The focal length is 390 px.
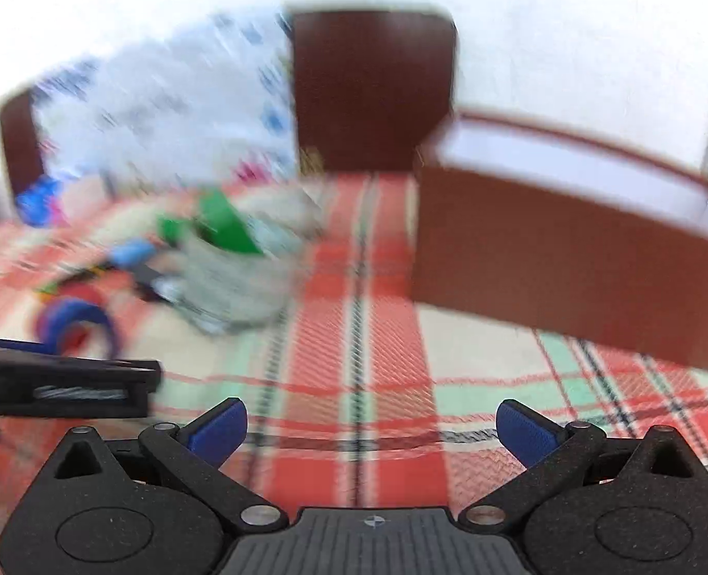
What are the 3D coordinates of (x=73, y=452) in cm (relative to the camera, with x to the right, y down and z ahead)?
(-6.6, 3.7, 6.6)

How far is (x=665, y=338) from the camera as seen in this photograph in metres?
0.23

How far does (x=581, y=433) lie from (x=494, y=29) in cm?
54.1

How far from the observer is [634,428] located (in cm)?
20.0

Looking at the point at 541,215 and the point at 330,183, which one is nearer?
the point at 541,215

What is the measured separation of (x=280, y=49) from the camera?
0.42 m

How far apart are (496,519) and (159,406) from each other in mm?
252

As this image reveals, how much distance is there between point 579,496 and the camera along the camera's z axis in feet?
0.17

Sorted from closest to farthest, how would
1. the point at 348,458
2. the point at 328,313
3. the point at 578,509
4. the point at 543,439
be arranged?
1. the point at 578,509
2. the point at 543,439
3. the point at 348,458
4. the point at 328,313

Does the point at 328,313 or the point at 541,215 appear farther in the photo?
the point at 328,313

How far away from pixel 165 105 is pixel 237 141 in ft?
0.40

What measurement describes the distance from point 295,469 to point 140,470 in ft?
0.48

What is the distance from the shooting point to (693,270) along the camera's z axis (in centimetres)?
19.5

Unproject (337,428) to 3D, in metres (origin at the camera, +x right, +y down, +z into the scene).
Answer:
(-0.011, 0.087, 0.227)

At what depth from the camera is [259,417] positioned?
0.771 feet

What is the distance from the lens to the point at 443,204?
0.805 feet

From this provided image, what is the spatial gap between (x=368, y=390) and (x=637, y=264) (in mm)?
208

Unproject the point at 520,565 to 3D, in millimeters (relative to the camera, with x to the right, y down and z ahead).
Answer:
(23, 39, 40)

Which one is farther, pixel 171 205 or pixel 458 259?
pixel 171 205

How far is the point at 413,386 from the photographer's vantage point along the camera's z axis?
250 millimetres

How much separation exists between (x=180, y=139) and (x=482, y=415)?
505mm

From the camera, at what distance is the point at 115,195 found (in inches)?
20.34

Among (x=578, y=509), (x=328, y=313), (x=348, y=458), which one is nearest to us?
(x=578, y=509)
